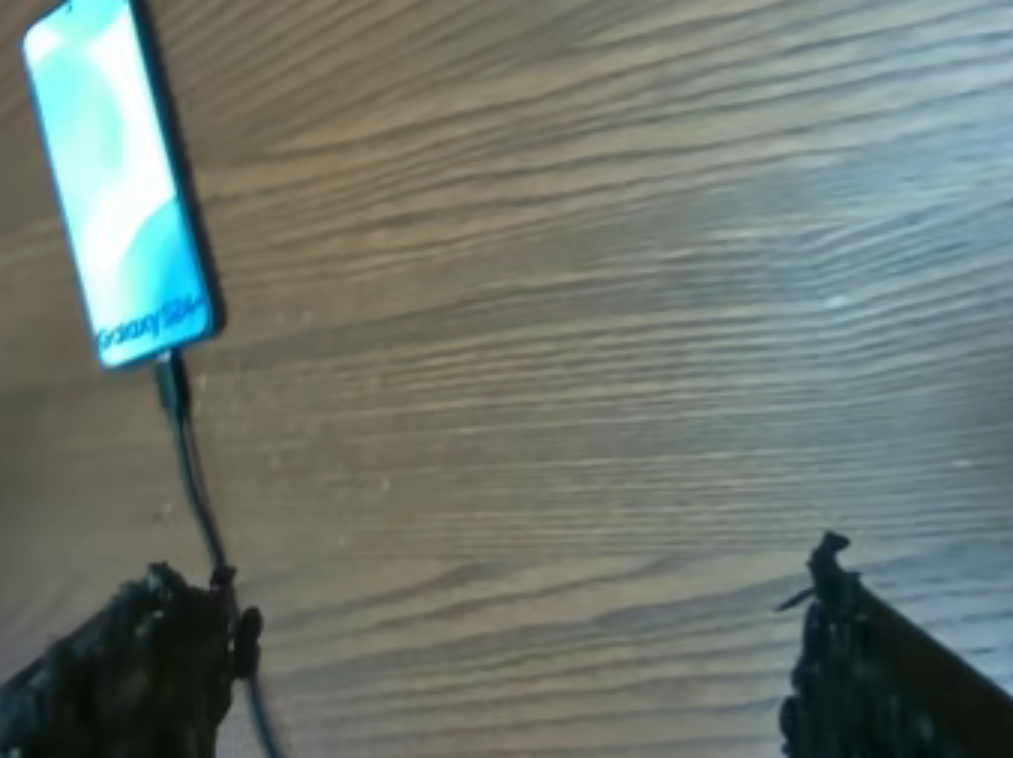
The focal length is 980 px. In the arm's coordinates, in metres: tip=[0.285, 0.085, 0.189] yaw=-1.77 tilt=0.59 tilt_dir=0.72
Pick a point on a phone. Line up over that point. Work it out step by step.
Phone: at (127, 205)
Going straight down, the gripper lands at: (864, 345)
Error right in the picture ~ -0.294 m
Error up in the picture ~ 0.036 m
Picture right, in the arm's axes = (cos(yaw), sin(yaw)) = (cos(-1.77), sin(-1.77)) = (-0.198, -0.980)
Picture up, in the arm's axes = (-sin(yaw), cos(yaw)) = (0.980, -0.198)
Move = error right * picture right + error up * picture up = -0.294 * (-0.198, -0.980) + 0.036 * (0.980, -0.198) = (0.093, 0.281) m
Target = tip + move = (0.285, 0.085) + (0.093, 0.281) = (0.378, 0.366) m
Distance to move = sqrt(0.093**2 + 0.281**2) = 0.296 m
Lined up before moving (within 0.02 m)? 0.296 >= 0.02, so no
